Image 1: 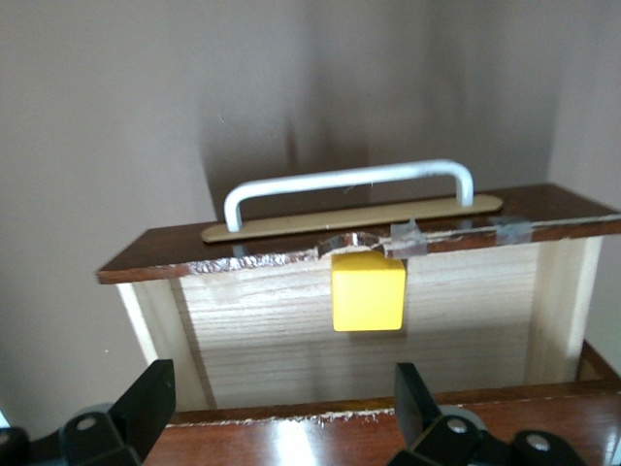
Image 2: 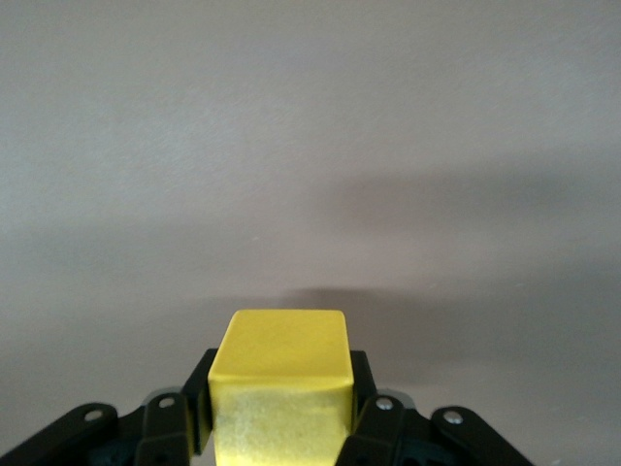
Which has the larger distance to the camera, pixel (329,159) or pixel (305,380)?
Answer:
pixel (329,159)
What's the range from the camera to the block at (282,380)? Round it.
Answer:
about 12 cm
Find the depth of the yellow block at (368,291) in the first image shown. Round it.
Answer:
about 26 cm
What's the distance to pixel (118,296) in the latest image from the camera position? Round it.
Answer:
about 23 cm
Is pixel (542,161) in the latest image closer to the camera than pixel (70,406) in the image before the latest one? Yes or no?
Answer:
yes
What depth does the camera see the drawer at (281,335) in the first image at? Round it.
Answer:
about 33 cm
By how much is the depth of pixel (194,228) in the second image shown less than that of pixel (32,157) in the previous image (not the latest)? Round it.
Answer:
18 cm
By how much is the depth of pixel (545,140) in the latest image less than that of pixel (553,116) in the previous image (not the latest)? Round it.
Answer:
18 cm
